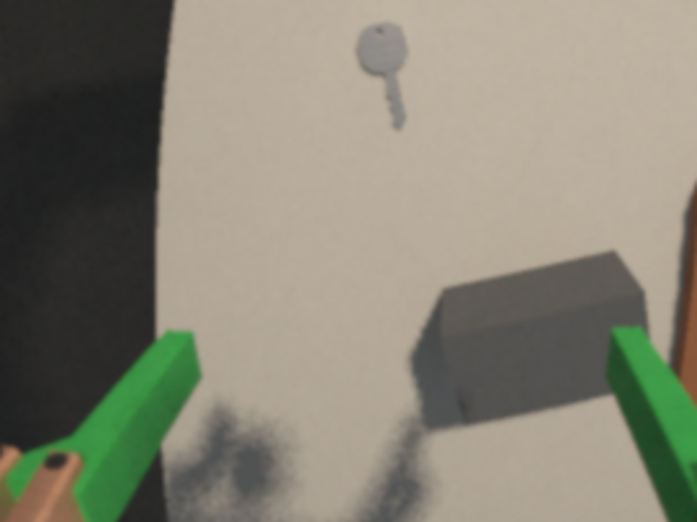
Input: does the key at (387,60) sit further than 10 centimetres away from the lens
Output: Yes.
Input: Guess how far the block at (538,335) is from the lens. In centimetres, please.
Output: 24.7 centimetres.
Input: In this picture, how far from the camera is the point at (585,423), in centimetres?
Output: 31.9 centimetres.
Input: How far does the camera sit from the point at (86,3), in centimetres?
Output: 73.4 centimetres.
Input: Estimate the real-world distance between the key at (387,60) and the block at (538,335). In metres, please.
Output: 0.138 metres.
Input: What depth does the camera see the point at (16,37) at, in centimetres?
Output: 60.2 centimetres.
